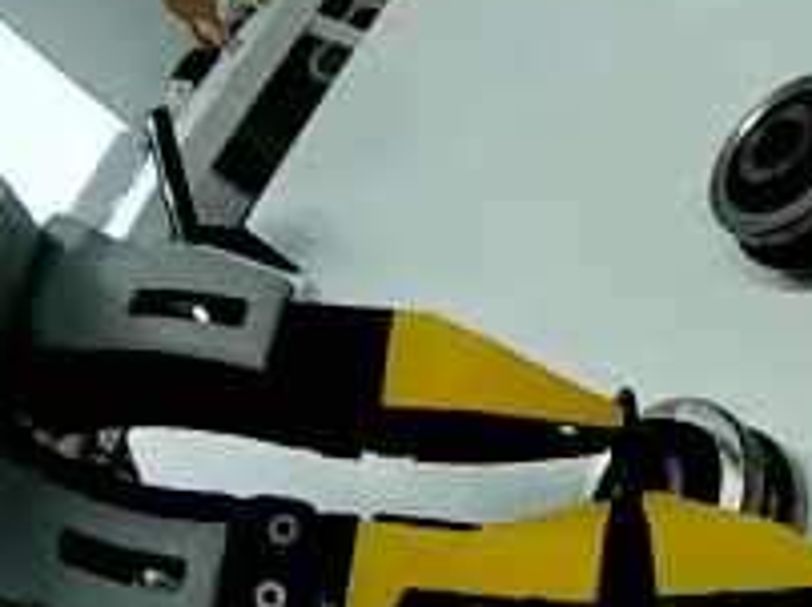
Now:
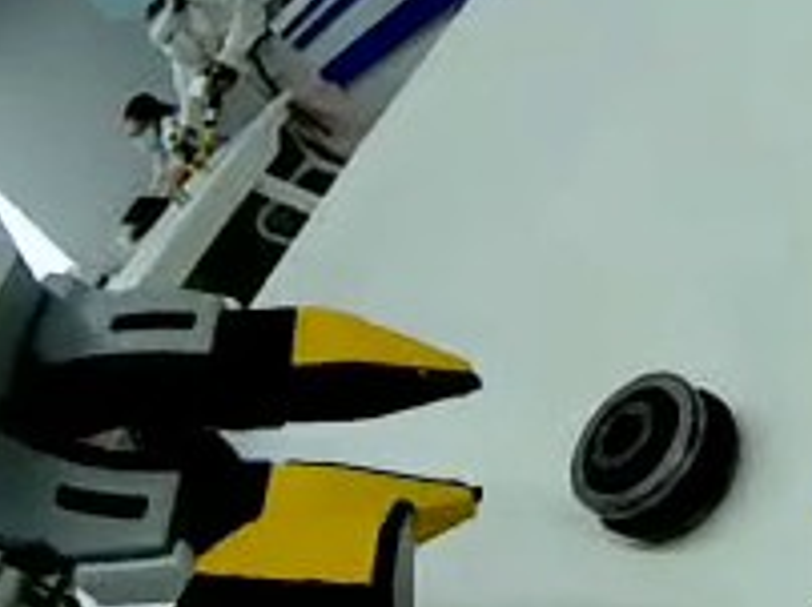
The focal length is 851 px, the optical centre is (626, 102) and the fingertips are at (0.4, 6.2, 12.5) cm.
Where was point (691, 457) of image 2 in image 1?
out of view
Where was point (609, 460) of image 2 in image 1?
[761, 172]
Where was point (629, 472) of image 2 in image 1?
[786, 185]
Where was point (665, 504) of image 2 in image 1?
out of view
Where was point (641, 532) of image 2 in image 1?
[801, 263]
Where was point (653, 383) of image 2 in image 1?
[811, 85]
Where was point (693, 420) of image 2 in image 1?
out of view
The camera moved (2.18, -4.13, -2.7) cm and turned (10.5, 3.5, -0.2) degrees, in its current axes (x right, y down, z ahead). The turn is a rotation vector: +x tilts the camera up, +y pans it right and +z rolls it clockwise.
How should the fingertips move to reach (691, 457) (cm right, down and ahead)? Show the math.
In image 1: out of view, so can't triangulate
Depth ≈ 18.6 cm
Right of the camera ≈ 1.5 cm
Down from the camera ≈ 8.3 cm
Offset = (right, down, depth) − fingertips = (1.5, 8.3, 18.6) − (0.4, 6.2, 12.5) = (1.1, 2.1, 6.1) cm
Between the fingers? no
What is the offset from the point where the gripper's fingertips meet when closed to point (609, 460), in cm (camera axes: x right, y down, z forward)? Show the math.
In image 1: (761, 172)
Lens distortion: too large to triangulate
Depth ≈ 19.6 cm
Right of the camera ≈ -0.4 cm
Down from the camera ≈ 8.8 cm
Offset = (right, down, depth) − fingertips = (-0.4, 8.8, 19.6) − (0.4, 6.2, 12.5) = (-0.8, 2.6, 7.1) cm
Between the fingers? no
